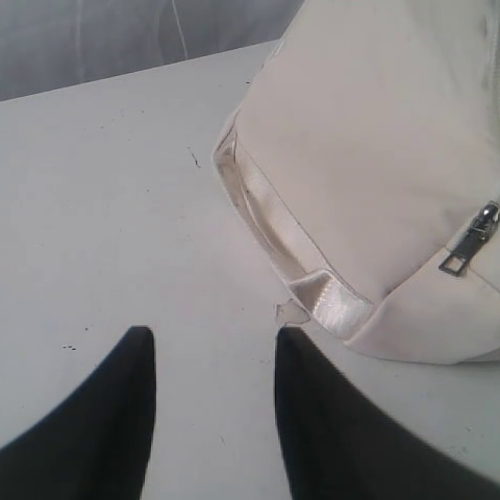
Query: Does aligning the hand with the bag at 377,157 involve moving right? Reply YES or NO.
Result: YES
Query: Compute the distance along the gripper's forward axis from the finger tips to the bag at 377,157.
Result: Still 18.2 centimeters.
